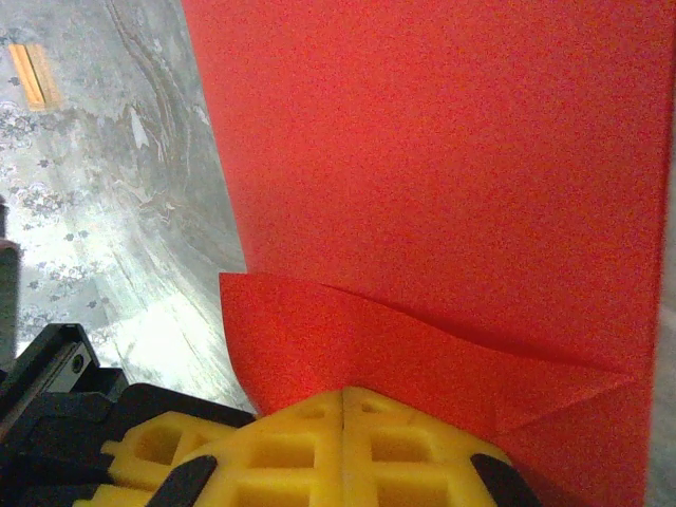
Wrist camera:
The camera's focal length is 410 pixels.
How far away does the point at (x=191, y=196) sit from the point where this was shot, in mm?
147 mm
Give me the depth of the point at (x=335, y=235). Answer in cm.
8.1 cm
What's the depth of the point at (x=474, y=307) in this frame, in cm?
6.0 cm
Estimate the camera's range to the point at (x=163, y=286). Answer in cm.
23.4 cm
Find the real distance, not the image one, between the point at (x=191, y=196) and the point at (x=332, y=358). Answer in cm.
8.5 cm
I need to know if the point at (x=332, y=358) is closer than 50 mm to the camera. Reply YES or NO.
NO
